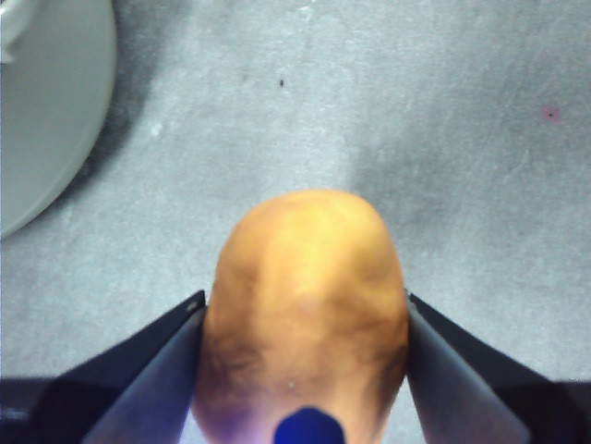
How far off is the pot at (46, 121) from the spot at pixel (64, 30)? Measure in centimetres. 4.6
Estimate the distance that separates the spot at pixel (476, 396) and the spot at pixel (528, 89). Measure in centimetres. 21.8
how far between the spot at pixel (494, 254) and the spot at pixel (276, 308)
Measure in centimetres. 19.0
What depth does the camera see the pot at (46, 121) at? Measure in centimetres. 21.2
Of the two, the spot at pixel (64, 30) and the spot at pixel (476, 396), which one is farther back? spot at pixel (64, 30)
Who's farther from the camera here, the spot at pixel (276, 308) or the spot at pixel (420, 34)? spot at pixel (420, 34)
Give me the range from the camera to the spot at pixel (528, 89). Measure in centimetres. 24.4
